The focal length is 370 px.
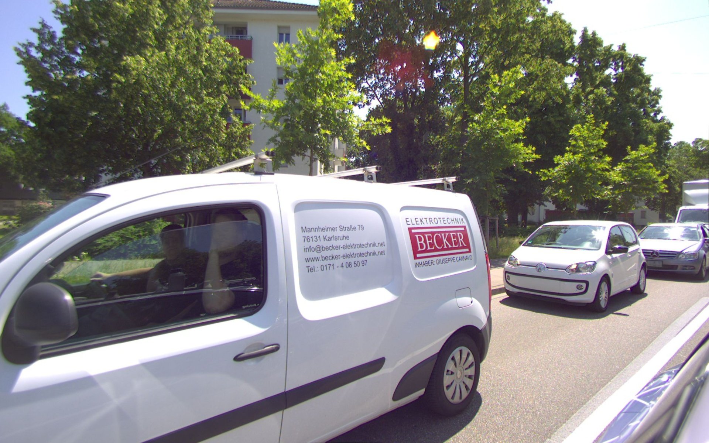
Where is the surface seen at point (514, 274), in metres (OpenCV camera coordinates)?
(3.00, 1.00, 6.65)

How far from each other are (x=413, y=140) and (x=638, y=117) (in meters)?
28.0

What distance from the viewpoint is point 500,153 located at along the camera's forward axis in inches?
498

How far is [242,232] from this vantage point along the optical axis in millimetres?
2017

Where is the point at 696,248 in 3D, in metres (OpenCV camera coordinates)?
(8.91, 0.76, 9.41)

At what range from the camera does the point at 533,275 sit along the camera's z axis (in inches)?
251

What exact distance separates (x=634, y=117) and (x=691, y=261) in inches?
1146

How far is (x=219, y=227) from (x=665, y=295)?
8.81 metres

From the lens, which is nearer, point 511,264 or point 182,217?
point 182,217

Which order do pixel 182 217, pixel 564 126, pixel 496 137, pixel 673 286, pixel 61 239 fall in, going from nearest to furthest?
1. pixel 61 239
2. pixel 182 217
3. pixel 673 286
4. pixel 496 137
5. pixel 564 126

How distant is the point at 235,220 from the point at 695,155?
6539cm

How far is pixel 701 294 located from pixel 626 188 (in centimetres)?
1986

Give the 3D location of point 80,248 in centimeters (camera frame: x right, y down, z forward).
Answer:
(-104, 12, 141)

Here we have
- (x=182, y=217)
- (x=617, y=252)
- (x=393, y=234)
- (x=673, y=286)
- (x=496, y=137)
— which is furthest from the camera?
(x=496, y=137)

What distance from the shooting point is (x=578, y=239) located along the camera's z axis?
832cm

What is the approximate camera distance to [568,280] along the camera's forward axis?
5.95 m

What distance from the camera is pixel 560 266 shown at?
6123 millimetres

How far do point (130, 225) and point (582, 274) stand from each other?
6.34 meters

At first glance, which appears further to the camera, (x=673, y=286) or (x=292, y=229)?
(x=673, y=286)

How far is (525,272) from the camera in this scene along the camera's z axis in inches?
256

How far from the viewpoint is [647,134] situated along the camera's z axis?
30.2 m

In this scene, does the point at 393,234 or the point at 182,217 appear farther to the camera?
the point at 393,234

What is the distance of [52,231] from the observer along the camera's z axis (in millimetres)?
1383
